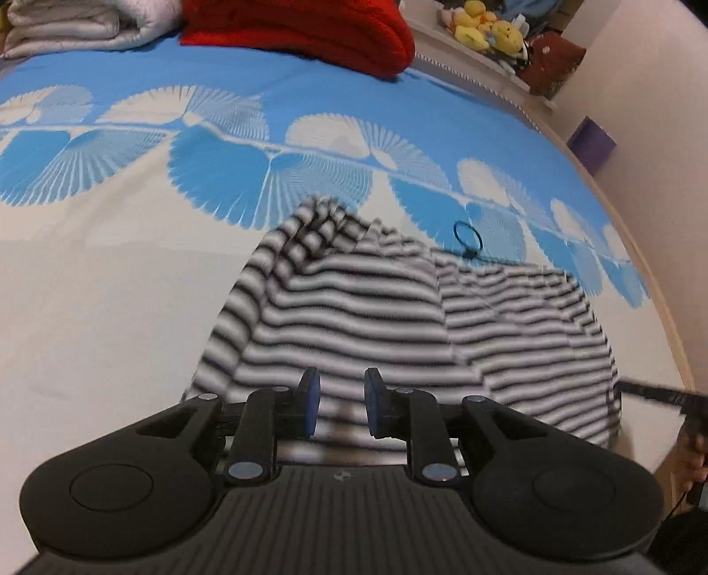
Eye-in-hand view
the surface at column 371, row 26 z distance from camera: 56 centimeters.
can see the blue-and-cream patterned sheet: Yes.
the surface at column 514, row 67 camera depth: 115 centimeters.
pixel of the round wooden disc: Not in the image.
